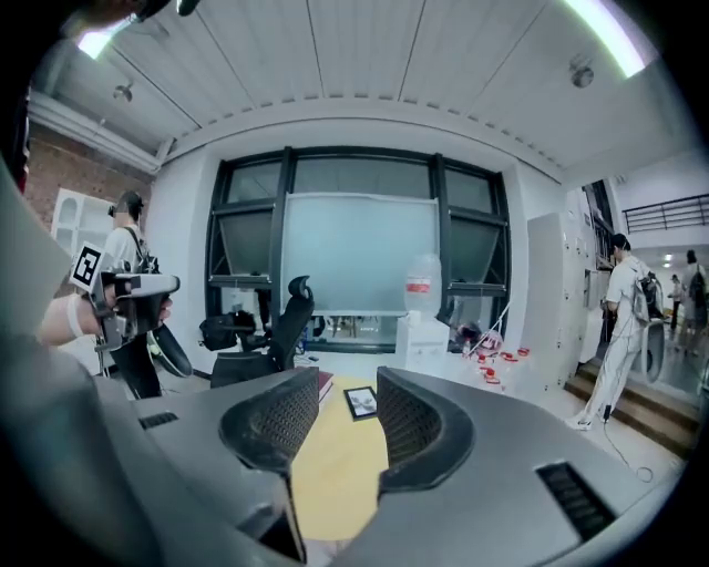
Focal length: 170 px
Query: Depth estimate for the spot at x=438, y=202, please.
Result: 1592 millimeters
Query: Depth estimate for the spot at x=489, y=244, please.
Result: 1704 millimeters
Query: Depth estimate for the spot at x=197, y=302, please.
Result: 1478 millimeters
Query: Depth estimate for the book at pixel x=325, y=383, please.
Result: 520 millimeters
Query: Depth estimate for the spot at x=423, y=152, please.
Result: 1546 millimeters
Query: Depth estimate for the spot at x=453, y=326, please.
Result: 2000 millimeters
